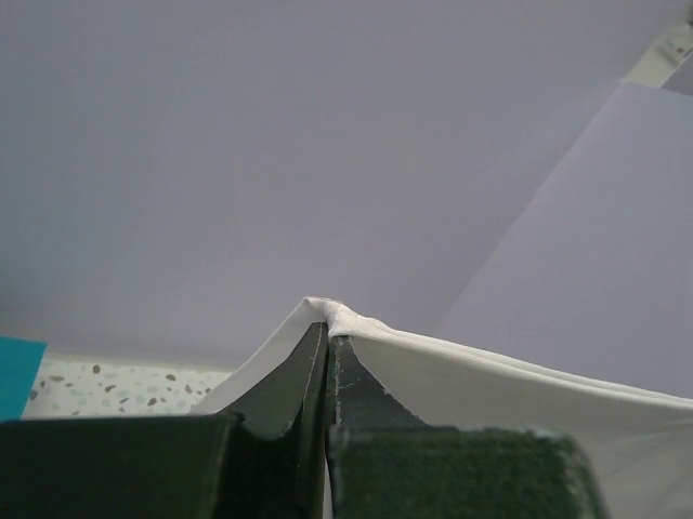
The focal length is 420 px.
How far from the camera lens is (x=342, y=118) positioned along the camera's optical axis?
700 mm

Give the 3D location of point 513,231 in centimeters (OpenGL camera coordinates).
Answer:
(39.8, 7.7, -104.6)

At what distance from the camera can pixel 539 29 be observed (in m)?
0.750

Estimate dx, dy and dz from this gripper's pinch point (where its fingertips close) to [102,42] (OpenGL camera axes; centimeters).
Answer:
(-30.2, 29.7, -36.7)

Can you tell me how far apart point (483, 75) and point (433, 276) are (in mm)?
467

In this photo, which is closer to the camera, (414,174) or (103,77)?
(103,77)

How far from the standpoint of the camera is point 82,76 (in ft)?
1.730

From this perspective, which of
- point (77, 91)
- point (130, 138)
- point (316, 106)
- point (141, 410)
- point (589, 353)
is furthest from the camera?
point (589, 353)

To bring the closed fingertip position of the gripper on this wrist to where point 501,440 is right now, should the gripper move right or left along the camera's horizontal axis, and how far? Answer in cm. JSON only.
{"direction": "right", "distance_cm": 2.0}

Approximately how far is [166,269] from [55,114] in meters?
0.288

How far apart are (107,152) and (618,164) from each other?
0.955 m

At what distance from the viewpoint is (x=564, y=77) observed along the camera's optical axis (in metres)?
0.837

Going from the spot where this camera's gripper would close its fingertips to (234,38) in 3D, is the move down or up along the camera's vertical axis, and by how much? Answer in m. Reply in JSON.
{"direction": "up", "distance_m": 0.330}

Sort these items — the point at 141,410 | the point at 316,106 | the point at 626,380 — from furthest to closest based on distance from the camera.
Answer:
the point at 626,380, the point at 141,410, the point at 316,106

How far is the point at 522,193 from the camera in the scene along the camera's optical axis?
0.988m

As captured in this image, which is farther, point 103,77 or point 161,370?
point 161,370

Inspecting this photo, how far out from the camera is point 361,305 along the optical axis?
3.253ft

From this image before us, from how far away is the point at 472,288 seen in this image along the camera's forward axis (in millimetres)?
1101

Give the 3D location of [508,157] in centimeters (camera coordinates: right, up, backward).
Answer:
(33.2, 22.7, -90.3)

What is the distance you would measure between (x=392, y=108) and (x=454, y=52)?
0.454 feet

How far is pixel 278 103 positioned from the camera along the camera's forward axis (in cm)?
64.4

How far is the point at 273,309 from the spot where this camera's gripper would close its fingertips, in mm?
761

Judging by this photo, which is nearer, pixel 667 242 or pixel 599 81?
pixel 667 242

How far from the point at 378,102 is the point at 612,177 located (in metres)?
0.547

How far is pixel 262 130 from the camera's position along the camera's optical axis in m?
0.659

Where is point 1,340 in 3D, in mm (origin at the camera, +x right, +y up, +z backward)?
(-508, -111, -603)

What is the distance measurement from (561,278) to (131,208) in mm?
857
